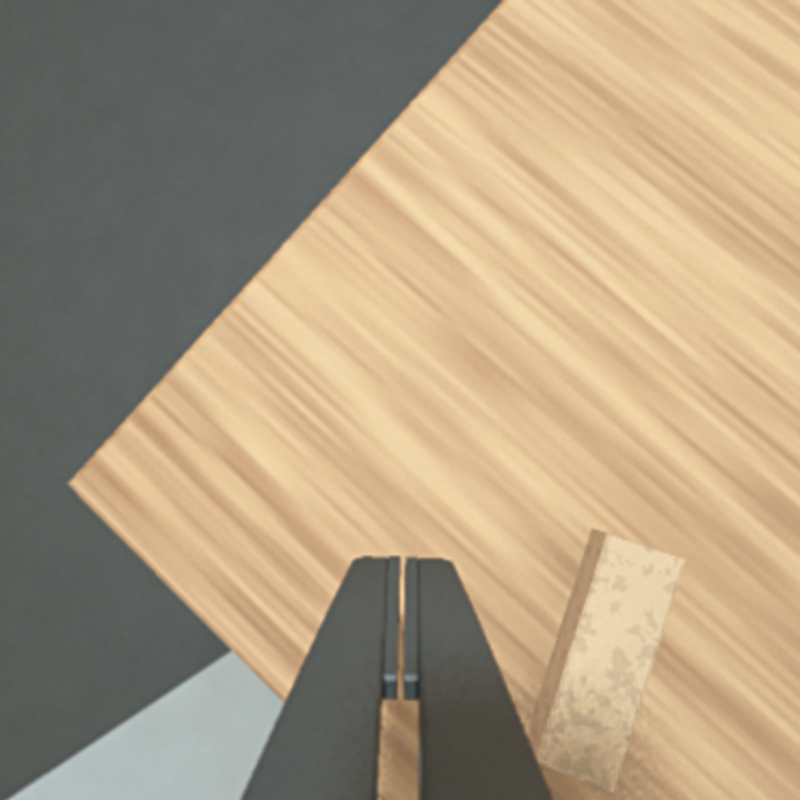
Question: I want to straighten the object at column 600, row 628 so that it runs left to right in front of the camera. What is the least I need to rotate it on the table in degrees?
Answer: approx. 71°

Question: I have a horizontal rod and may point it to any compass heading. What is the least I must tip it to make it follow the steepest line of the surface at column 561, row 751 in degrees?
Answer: approx. 0°

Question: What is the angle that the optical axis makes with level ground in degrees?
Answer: approx. 81°

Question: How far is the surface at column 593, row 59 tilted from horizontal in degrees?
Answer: approx. 0°

